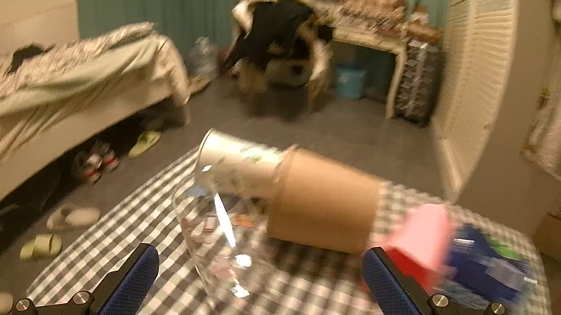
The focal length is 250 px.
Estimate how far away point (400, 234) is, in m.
0.171
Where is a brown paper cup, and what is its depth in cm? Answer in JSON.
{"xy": [324, 202], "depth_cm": 18.5}
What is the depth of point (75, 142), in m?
0.923
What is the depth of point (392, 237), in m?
0.173
